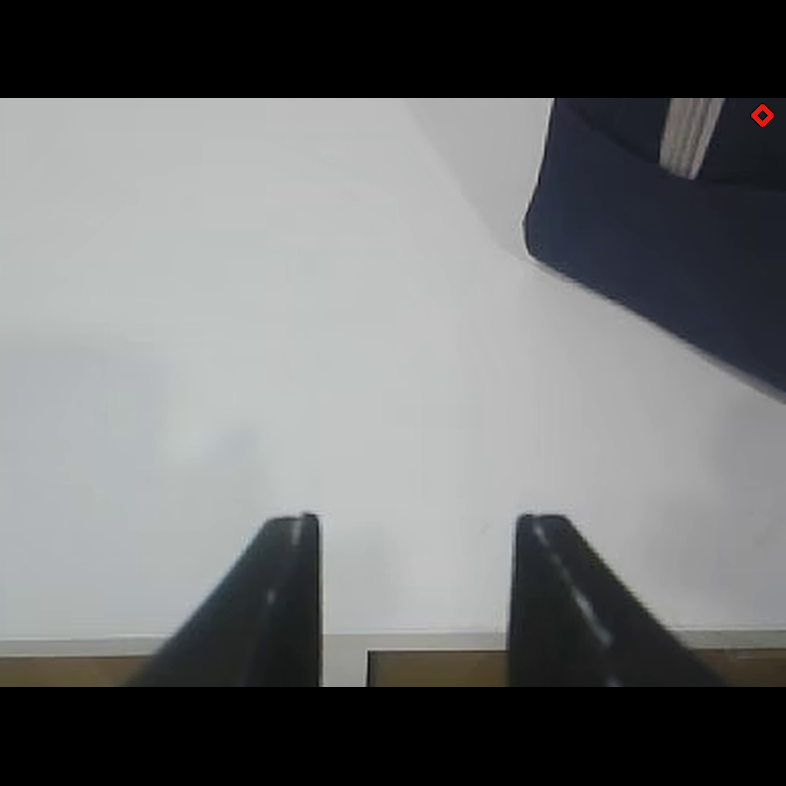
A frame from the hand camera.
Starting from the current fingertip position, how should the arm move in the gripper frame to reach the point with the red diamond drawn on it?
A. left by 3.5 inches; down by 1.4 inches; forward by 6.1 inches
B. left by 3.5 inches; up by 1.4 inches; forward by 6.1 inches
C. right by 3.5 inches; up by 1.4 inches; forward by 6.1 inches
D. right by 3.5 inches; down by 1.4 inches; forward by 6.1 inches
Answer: C
